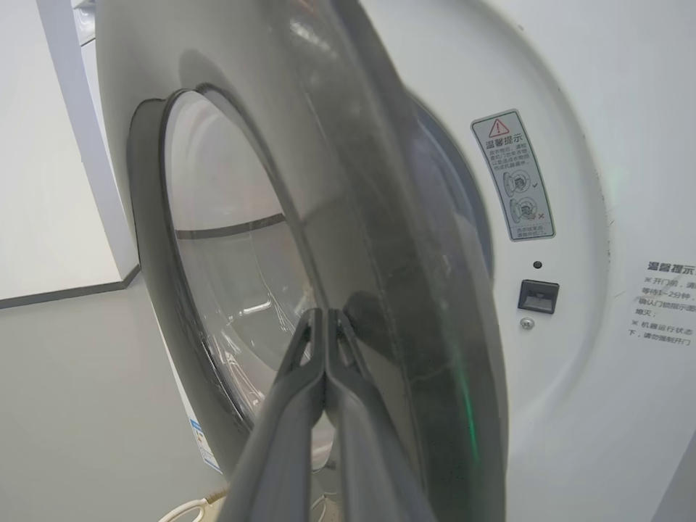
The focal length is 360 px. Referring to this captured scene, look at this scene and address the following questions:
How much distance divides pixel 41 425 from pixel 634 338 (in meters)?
1.044

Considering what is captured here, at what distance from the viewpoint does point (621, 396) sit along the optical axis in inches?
8.91

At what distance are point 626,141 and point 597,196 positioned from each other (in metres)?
0.029

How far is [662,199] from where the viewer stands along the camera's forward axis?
185 millimetres

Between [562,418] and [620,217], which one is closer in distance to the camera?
[620,217]

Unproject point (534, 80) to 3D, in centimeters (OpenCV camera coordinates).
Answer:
(9.9, -9.6, 19.7)

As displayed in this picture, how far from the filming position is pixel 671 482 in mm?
230

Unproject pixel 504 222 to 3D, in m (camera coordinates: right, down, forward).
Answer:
(0.099, -0.025, 0.237)

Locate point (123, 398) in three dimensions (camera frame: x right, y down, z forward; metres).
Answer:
(-0.538, 0.331, 0.804)

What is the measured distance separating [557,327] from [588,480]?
0.114m

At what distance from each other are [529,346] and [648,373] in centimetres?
6.4

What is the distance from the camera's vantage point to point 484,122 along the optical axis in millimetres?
221

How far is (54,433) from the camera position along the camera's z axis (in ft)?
2.309

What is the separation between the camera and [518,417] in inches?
11.06

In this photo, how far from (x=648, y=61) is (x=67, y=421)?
1057 millimetres

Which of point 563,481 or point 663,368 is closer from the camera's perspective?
point 663,368

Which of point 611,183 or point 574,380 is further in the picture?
point 574,380

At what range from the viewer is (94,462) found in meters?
0.637

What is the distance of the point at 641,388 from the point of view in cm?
22.0

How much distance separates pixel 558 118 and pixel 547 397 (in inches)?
7.25

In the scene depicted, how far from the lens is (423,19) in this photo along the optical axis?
0.214m
